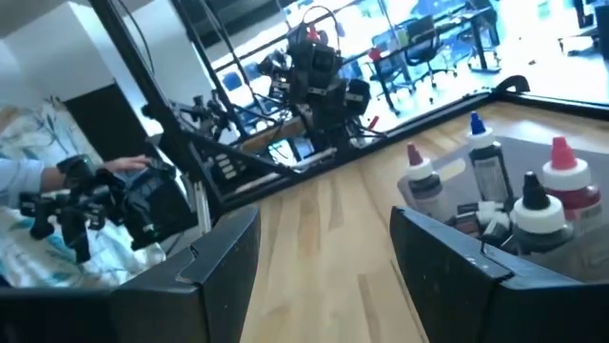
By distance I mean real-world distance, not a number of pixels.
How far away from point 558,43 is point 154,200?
4.29 m

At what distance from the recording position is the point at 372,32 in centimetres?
413.7

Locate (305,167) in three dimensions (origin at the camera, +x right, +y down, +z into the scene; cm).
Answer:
(0.7, -1.0, 79.7)

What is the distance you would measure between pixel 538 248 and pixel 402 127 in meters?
0.60

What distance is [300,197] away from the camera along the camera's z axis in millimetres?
702

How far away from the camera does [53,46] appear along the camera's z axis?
2841 mm

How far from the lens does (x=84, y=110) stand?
2950mm

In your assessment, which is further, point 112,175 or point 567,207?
point 112,175

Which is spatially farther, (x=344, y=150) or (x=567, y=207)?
(x=344, y=150)

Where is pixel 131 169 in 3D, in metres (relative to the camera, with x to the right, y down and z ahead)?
(-0.481, -0.006, 0.864)

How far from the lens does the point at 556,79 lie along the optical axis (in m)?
2.77

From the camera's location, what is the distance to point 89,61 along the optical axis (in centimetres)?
290.3

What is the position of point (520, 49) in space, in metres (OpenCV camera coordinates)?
(2.697, -1.509, 3.789)

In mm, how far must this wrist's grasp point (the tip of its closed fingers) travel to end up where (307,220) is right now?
476

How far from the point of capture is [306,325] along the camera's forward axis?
13.46 inches

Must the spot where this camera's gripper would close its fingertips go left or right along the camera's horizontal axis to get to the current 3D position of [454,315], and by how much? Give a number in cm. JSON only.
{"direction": "right", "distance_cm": 2.5}

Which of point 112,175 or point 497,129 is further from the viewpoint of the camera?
point 112,175

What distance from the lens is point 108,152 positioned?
3044 millimetres

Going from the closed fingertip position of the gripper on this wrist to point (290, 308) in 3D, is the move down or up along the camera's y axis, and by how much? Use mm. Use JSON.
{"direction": "down", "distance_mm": 150}

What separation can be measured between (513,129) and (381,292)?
412mm

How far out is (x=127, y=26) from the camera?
70.7cm

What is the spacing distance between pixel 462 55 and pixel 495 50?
37.9 centimetres

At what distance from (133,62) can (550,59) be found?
4179 millimetres

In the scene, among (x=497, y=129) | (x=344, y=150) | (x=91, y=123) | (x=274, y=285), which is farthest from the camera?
(x=91, y=123)

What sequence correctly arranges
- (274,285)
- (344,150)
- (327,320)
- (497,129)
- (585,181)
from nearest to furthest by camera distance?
(585,181)
(327,320)
(274,285)
(497,129)
(344,150)

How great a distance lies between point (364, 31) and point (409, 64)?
0.74 meters

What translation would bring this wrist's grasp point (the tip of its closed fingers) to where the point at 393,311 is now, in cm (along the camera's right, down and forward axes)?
(8.0, 12.2, 20.1)
